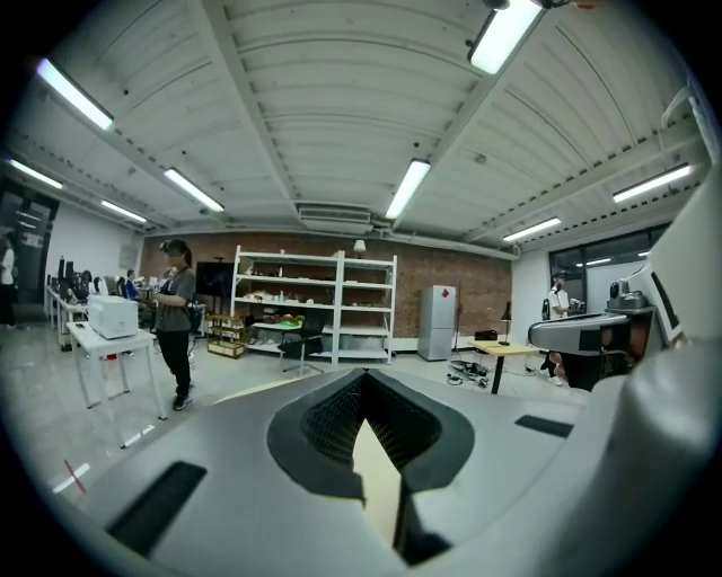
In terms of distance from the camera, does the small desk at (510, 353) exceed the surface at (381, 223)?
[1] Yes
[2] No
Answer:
2
